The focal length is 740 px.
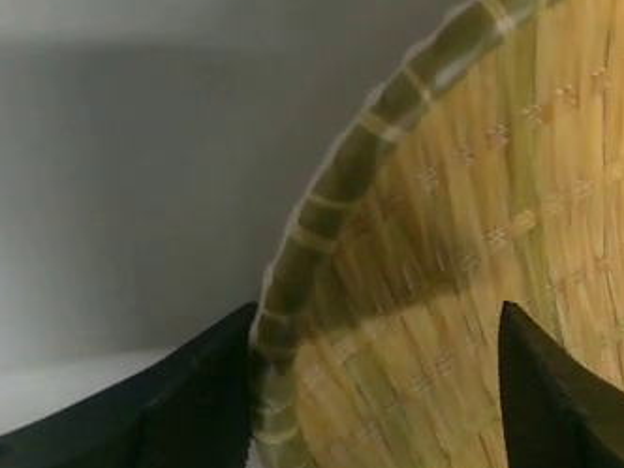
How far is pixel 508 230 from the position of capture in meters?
0.145

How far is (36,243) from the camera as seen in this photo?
0.128m

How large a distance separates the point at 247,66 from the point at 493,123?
0.143 feet

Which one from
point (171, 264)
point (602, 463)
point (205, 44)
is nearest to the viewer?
point (602, 463)

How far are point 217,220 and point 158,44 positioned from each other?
0.035 meters

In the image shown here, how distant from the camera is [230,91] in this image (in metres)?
0.123

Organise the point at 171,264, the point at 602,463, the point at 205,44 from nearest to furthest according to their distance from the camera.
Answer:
the point at 602,463 → the point at 205,44 → the point at 171,264

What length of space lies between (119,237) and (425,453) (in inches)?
3.60

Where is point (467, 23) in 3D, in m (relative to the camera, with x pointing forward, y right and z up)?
(0.110, 0.024, 0.032)

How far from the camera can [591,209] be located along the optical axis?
0.497 ft

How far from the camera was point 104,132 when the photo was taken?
0.121 m

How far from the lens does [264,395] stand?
13.4 centimetres

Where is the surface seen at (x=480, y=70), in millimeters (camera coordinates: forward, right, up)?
(121, 28, 27)

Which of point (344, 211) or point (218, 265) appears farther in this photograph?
point (218, 265)

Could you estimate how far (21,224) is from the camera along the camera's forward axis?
12.5 cm

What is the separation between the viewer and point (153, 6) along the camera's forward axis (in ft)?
0.366

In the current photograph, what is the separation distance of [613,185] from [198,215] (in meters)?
0.085

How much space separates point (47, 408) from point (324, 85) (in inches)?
3.22

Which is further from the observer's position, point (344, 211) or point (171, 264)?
point (171, 264)

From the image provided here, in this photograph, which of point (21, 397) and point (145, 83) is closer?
point (145, 83)

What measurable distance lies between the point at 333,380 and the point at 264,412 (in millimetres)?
19

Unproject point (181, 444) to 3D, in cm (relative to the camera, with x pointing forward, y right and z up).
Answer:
(9.5, -1.6, -2.6)

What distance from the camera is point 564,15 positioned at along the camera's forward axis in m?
0.120
